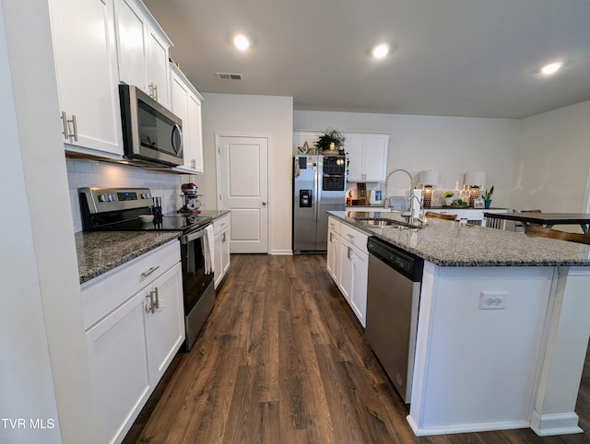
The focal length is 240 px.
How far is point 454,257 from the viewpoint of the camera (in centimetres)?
107

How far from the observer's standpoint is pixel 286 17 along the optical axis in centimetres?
218

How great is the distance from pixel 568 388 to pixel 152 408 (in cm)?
215

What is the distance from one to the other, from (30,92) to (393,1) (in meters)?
2.54

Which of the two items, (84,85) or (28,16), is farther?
(84,85)

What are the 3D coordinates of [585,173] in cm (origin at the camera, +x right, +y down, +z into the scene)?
(501, -83, 411)

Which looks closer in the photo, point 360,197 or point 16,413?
point 16,413

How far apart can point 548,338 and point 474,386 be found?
0.42 meters

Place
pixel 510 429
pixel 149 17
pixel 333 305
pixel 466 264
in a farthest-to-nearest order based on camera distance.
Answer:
pixel 333 305 > pixel 149 17 > pixel 510 429 > pixel 466 264

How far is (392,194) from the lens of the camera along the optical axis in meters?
5.20

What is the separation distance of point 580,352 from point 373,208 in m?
3.55

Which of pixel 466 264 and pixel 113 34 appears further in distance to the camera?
pixel 113 34

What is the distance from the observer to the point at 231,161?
4.13m

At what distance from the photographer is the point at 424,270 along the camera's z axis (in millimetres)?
1163

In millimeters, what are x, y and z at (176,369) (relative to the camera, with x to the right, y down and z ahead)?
(-792, 989, 1596)

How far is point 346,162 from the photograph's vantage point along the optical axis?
4215 millimetres

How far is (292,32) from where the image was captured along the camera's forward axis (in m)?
2.40

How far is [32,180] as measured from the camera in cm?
49

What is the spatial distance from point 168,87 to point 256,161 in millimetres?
2109

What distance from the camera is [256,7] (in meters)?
2.06

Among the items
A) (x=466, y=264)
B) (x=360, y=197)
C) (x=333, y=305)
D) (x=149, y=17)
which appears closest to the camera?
(x=466, y=264)

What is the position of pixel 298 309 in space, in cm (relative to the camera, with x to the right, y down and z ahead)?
(3, 88, 240)

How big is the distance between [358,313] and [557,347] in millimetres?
1153
